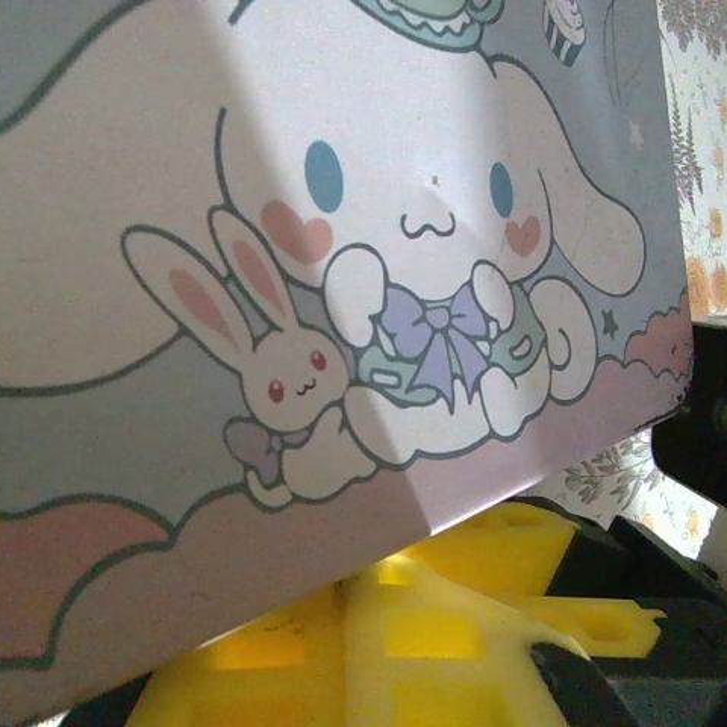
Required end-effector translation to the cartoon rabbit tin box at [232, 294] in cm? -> left: 1.3; up: 5.1; back: 0.9
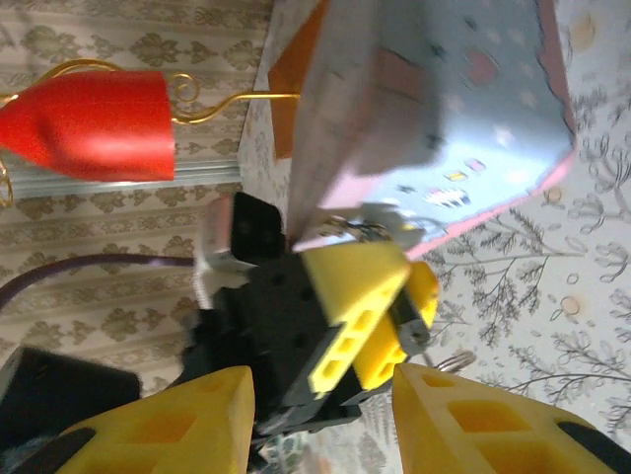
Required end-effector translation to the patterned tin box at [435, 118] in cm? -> right: 3.6; up: 5.4; forward: 5.5
